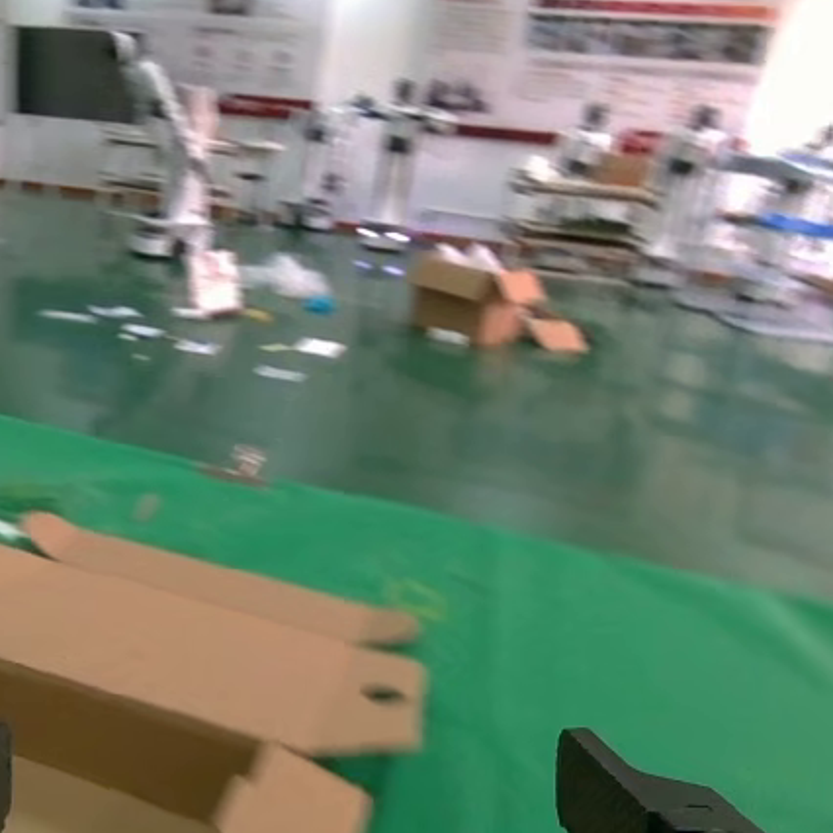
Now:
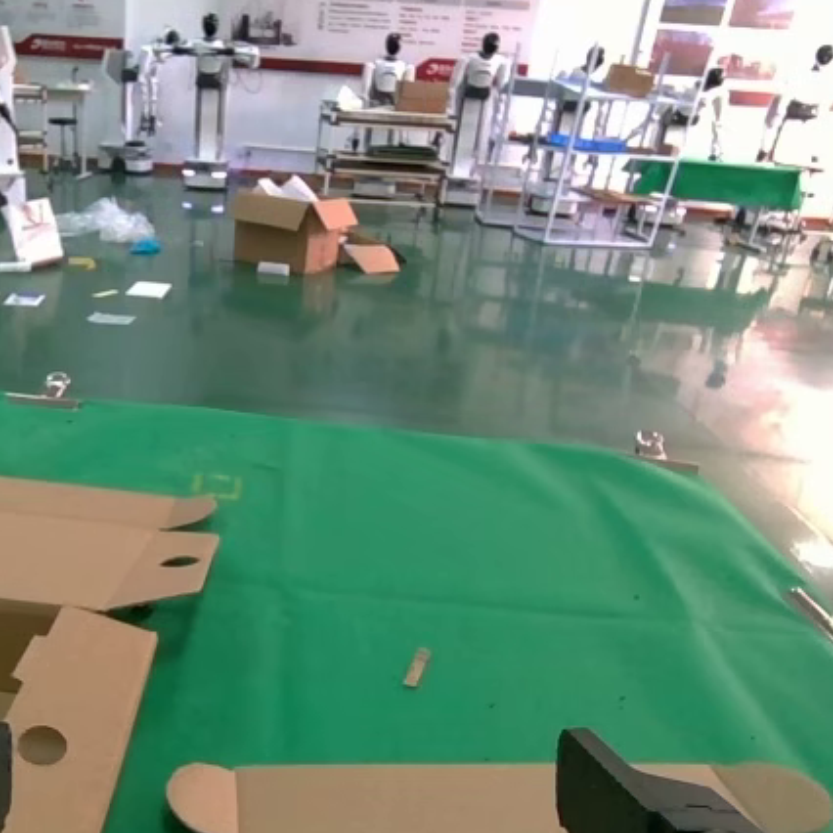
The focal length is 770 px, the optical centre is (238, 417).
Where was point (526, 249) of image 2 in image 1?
[728, 336]
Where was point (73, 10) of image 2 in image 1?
[271, 73]
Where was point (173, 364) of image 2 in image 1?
[336, 426]
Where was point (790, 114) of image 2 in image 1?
out of view
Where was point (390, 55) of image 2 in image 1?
[589, 125]
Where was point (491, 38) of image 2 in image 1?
[706, 111]
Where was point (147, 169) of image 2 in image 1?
[327, 226]
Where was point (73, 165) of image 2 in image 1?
[254, 218]
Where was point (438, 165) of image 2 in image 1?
[632, 240]
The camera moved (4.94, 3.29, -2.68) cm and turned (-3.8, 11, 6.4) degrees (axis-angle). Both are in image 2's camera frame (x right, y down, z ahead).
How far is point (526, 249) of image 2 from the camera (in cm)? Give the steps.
Match in image 1: (728, 336)
Lens distortion: small
Corrected for the turn = (728, 336) rotated by (3.8, -11, -6.4) degrees = (532, 252)
Shift in x = 532 - 526 = 6 px, too small to triangulate
Estimated depth: about 468.2 cm
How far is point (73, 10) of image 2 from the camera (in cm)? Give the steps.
Match in image 1: (271, 73)
Lens distortion: small
Corrected for the turn = (271, 73) rotated by (3.8, -11, -6.4) degrees = (77, 11)
Shift in x = 77 - 73 = 4 px, too small to triangulate
Estimated depth: about 530.9 cm
